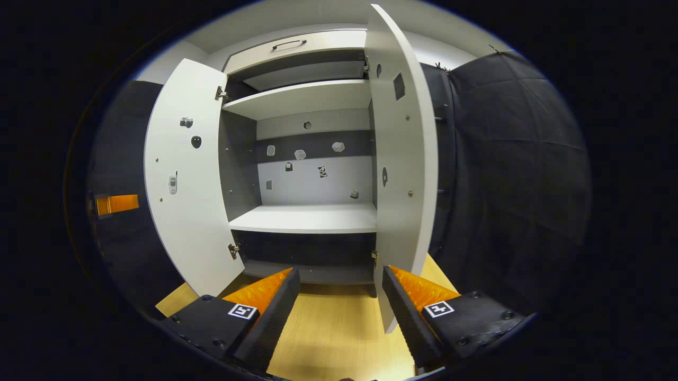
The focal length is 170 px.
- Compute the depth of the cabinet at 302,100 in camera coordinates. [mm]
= 459
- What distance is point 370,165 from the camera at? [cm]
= 61.8
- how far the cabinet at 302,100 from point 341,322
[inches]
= 31.2
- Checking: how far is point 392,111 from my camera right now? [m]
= 0.200
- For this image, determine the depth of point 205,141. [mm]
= 327
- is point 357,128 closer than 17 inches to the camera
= nope
